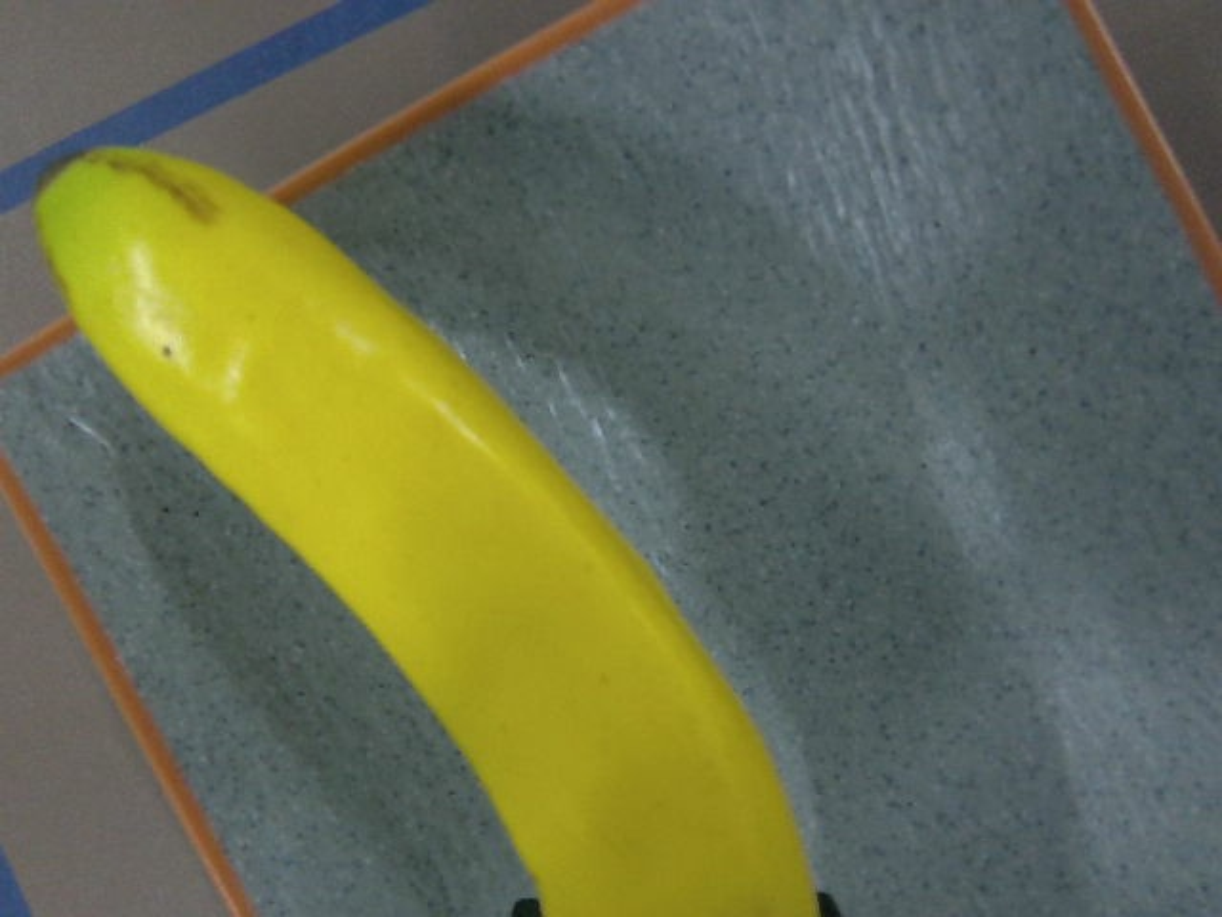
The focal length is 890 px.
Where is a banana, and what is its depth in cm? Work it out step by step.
Position in the image: (621, 763)
Edge pixels: (351, 609), (546, 453)
Size in the image = sqrt((546 - 351)^2 + (609 - 453)^2) = 250 px
Physical size: about 3.8 cm
Depth = focal length * physical size / size in the image = 890 * 3.8 / 250 = 13.5 cm
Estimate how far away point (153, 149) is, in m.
0.226
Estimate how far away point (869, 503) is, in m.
0.174
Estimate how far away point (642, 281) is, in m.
0.171
